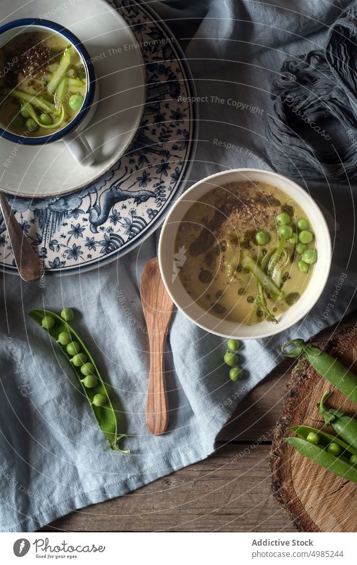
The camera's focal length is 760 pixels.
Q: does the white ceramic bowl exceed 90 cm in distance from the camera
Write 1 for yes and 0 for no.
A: 0
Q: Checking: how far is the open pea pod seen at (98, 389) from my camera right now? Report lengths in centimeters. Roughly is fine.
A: 60 cm
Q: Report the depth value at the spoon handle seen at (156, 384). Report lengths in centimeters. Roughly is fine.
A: 60 cm
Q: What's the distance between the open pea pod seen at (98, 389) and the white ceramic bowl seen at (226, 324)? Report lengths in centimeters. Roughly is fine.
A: 12 cm
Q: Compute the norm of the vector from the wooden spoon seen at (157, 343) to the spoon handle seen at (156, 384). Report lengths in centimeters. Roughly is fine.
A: 3 cm
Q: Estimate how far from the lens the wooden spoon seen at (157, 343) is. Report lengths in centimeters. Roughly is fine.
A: 60 cm
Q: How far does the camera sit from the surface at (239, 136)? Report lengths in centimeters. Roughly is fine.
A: 58 cm
